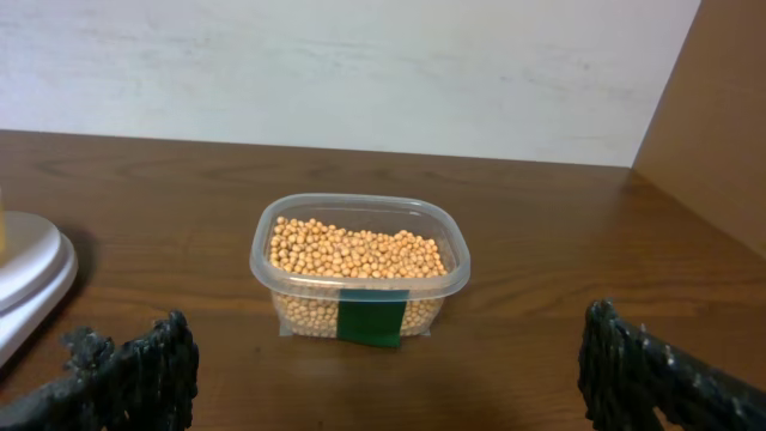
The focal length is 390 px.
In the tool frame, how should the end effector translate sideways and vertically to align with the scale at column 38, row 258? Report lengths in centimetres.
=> 26 cm to the left, 8 cm down
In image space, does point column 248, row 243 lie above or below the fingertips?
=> above
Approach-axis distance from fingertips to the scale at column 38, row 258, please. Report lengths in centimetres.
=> 18 cm
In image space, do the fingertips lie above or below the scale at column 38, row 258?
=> below
